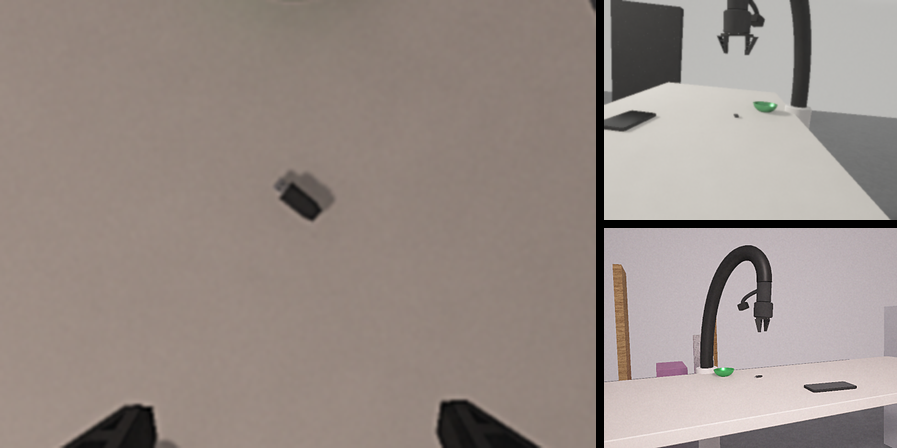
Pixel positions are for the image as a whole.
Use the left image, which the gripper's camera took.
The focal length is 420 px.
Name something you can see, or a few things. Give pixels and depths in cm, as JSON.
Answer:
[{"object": "plug", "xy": [296, 199], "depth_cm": 24.8}]

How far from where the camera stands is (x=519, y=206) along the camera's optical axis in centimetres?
25.8

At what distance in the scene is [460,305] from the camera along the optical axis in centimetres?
27.3

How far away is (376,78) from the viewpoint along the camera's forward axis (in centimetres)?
24.0

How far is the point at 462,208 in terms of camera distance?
0.258 meters

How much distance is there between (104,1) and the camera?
231 mm

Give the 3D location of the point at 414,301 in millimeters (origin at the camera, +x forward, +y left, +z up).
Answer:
(272, -77, -53)

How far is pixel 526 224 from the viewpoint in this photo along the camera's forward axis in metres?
0.261

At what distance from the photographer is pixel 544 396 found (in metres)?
0.291

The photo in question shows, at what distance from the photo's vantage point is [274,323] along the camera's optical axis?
0.902 ft
